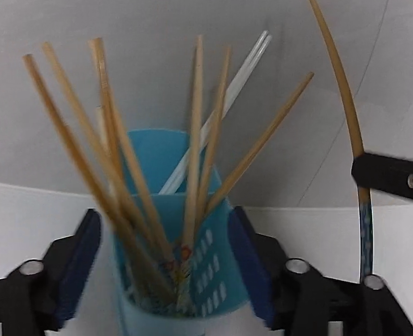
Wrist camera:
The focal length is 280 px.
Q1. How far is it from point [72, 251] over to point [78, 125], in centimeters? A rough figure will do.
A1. 22 centimeters

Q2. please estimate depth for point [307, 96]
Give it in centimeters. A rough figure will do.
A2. 29 centimeters

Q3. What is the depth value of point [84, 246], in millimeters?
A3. 87 millimeters

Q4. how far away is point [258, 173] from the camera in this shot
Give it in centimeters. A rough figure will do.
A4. 35 centimeters

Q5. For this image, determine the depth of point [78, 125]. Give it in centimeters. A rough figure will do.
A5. 27 centimeters

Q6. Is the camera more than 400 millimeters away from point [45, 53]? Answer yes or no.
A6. no

